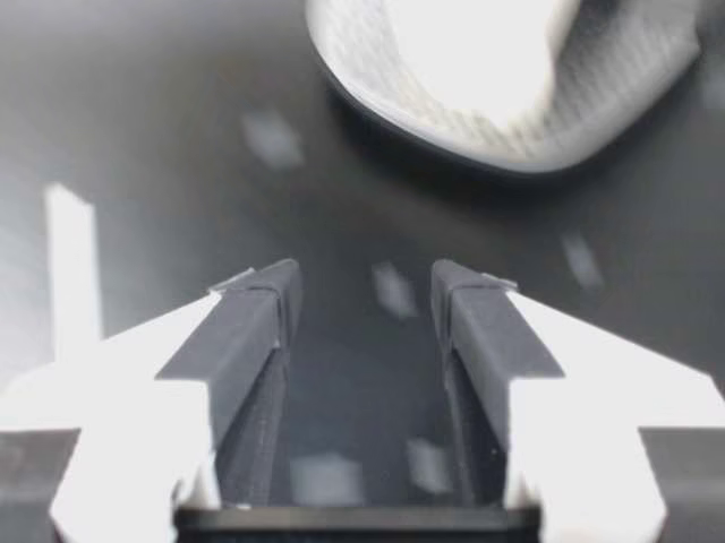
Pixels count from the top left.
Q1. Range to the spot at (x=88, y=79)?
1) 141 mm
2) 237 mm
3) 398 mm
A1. 3)

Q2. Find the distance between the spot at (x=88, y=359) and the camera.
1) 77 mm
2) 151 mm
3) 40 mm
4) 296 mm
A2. 1)

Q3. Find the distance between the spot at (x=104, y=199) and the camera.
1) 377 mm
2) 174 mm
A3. 1)

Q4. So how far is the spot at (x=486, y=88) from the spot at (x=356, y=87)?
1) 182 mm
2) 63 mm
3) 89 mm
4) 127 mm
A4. 2)

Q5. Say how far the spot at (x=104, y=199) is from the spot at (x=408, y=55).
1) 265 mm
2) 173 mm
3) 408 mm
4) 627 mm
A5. 2)

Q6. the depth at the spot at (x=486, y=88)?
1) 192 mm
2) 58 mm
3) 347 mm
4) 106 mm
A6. 3)

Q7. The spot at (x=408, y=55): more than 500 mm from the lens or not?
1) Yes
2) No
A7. 2)

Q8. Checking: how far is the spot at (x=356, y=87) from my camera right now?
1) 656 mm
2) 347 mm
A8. 2)

